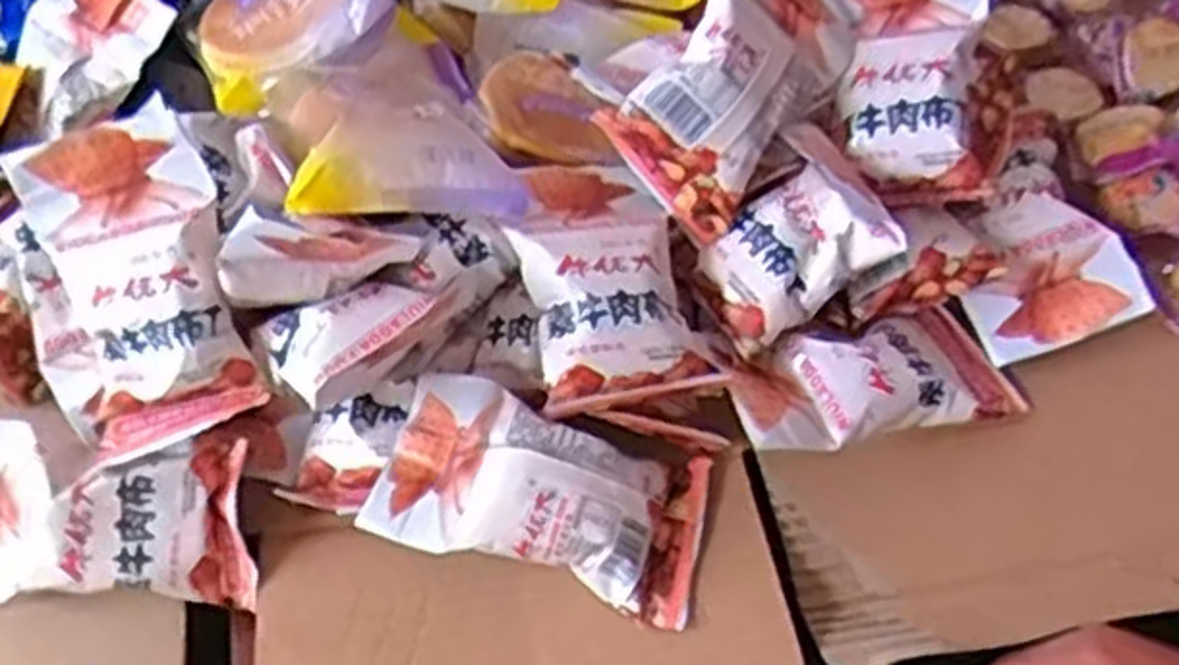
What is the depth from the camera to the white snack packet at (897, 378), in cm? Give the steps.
Edges: (741, 426), (1005, 372)
Real size parallel to the image plane ≈ 11.8 cm
Apparent size = √((1005 − 741)² + (426 − 372)²) = 269 px
Focal length ≈ 1150 px
Distance = focal length × real size ÷ apparent size = 1150 × 11.8 ÷ 269 = 50.4 cm
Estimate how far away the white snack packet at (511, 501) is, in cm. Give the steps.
Edges: (394, 444), (698, 542)
Real size parallel to the image plane ≈ 13.6 cm
Apparent size = √((698 − 394)² + (542 − 444)²) = 319 px
Distance = focal length × real size ÷ apparent size = 1150 × 13.6 ÷ 319 = 49.0 cm
